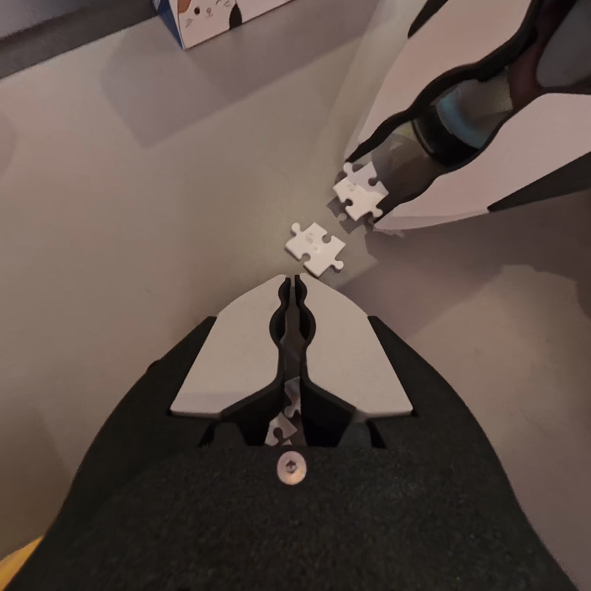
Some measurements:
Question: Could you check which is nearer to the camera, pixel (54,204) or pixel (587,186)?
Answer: pixel (587,186)

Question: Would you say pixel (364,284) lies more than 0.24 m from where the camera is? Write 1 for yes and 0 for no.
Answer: 0

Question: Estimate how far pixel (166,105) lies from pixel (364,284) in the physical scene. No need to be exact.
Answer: 0.17 m

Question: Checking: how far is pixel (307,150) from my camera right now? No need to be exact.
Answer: 0.16 m

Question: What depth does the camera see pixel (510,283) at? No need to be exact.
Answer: 0.17 m

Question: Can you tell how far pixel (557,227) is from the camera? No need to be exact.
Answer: 0.18 m

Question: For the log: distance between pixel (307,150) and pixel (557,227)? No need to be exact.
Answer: 0.19 m

